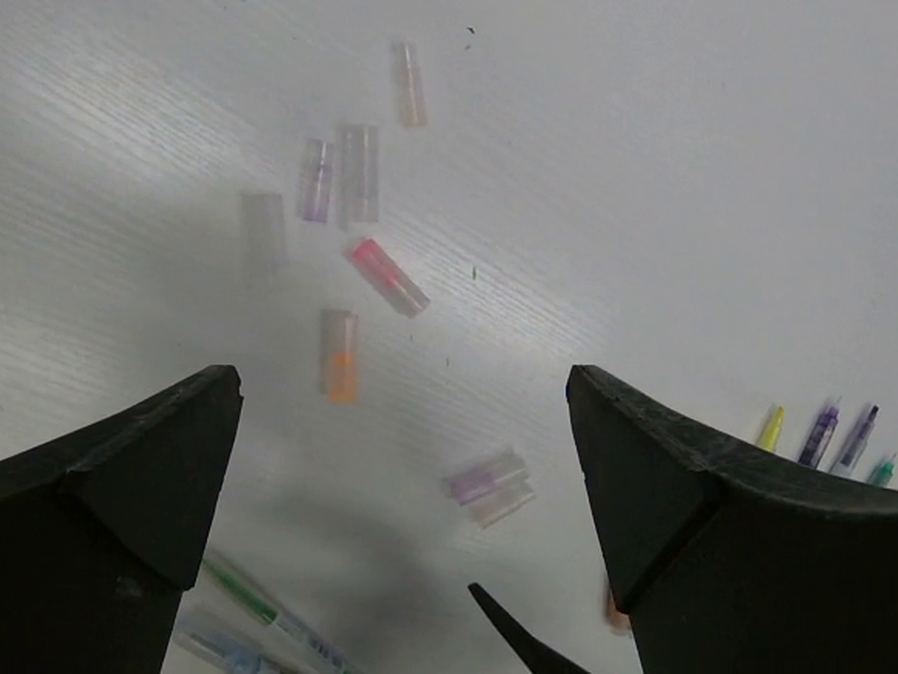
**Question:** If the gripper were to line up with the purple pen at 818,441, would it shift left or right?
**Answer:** It's right for the purple pen at 818,441.

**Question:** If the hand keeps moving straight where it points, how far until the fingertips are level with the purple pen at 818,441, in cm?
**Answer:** 9 cm more.

